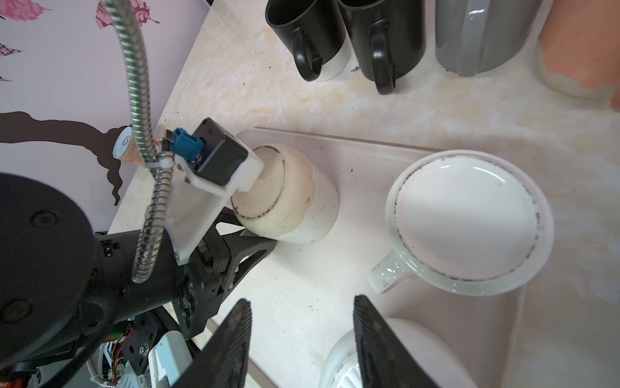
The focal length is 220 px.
<question>If you swept your gaze across the photo from one side edge to the other, which edge, left or right, should you start from to reach the wide white mug as early as possible? Return JSON.</question>
<answer>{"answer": "right"}</answer>
<question>Suppose a robot drags the wide white mug a little to the right. Relative to the image, is that away from the centre or toward the centre? Return JSON.</question>
<answer>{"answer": "away from the centre"}</answer>
